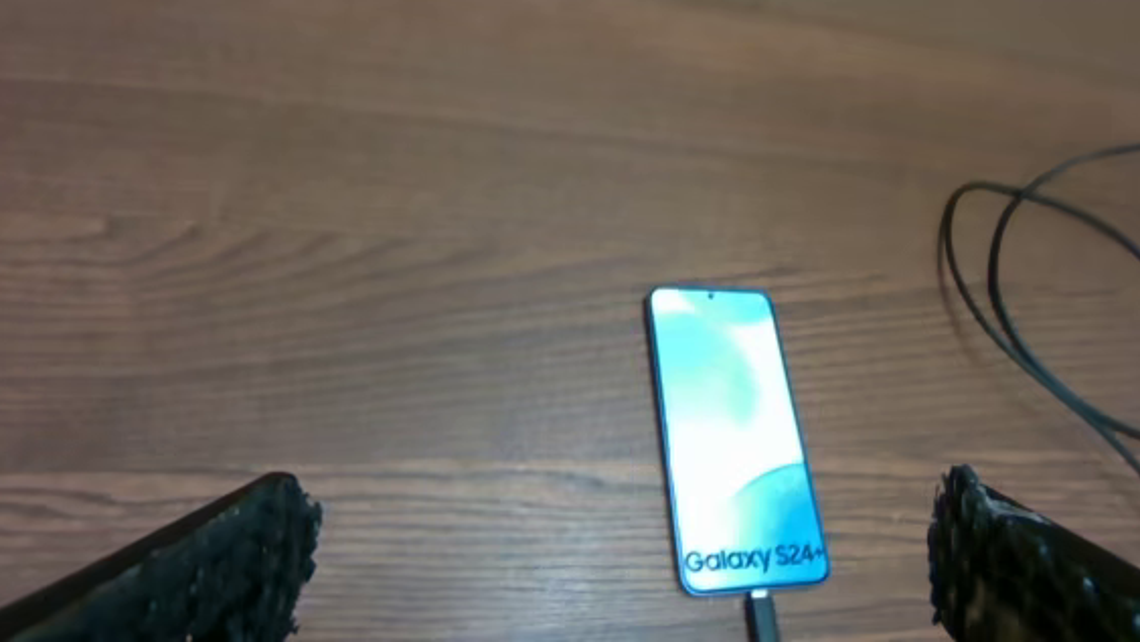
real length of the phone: 6.1 inches
